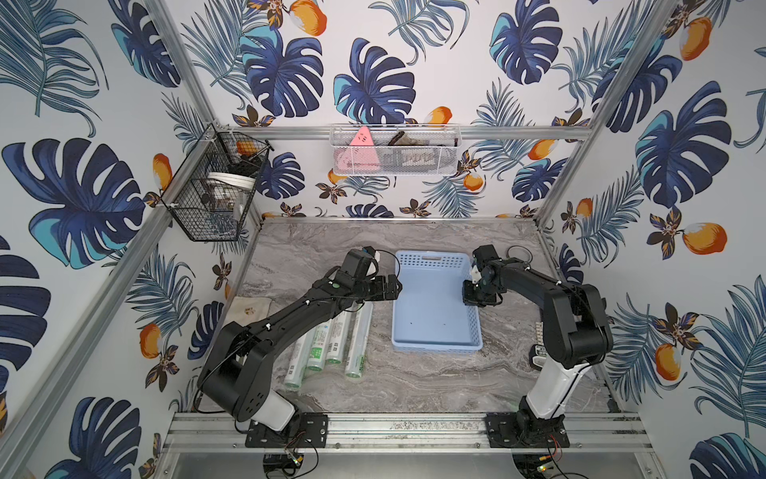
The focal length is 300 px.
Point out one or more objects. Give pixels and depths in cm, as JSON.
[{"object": "aluminium front rail", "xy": [591, 434], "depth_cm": 76.9}, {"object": "brown brush in basket", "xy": [400, 139], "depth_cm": 92.3}, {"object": "white bowl in basket", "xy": [240, 180], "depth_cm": 81.4}, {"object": "pink triangular item", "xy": [363, 136], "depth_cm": 90.0}]
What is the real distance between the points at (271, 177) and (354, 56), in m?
0.524
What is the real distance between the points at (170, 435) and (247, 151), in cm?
83.6
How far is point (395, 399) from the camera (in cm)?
81.1
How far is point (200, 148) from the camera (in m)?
0.872
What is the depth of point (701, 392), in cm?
62.0
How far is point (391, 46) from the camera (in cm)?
78.0
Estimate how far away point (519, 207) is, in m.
1.235
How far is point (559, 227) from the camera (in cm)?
115.9
